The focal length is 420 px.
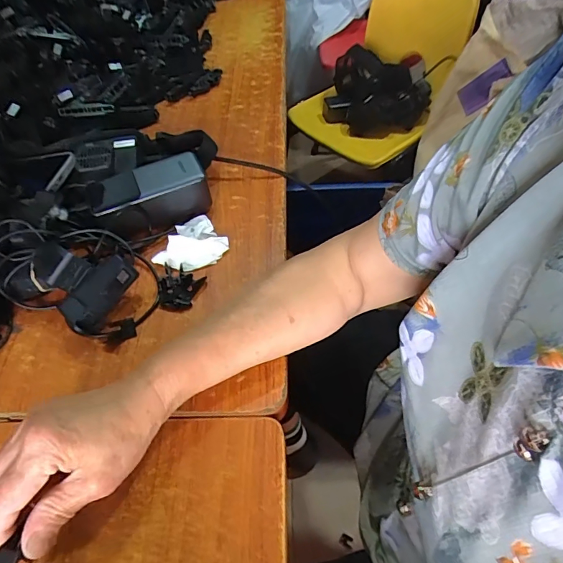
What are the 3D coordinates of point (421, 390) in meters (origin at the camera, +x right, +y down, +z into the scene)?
(0.096, 0.075, 0.289)

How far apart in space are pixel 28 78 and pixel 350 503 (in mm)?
930

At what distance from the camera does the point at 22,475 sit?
26.2 centimetres

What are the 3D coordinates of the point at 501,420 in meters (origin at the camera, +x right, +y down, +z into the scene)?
(0.112, 0.071, 0.215)

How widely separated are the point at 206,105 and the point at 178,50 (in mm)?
160

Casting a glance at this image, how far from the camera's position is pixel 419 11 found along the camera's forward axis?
1.109 m

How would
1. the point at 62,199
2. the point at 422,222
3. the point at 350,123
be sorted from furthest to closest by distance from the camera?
the point at 350,123 > the point at 62,199 > the point at 422,222

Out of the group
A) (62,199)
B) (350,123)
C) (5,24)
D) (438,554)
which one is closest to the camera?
(438,554)

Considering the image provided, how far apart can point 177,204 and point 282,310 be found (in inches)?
8.25

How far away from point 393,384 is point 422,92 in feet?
3.173

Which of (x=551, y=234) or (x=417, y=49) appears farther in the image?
(x=417, y=49)

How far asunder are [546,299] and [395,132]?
3.484 ft

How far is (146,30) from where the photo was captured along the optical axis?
77.3 cm

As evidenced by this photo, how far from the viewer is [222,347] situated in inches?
13.39

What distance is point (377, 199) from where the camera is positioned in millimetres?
981

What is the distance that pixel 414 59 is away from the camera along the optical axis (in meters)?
1.228

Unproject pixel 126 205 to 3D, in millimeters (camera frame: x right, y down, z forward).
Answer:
(-166, -81, 454)

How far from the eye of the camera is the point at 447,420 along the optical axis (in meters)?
0.268

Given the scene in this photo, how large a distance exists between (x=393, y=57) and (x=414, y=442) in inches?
47.14

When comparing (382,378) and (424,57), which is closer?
(382,378)

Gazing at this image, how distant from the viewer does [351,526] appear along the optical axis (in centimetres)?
83.6

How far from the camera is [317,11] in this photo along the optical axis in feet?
5.478

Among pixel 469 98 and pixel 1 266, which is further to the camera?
pixel 469 98
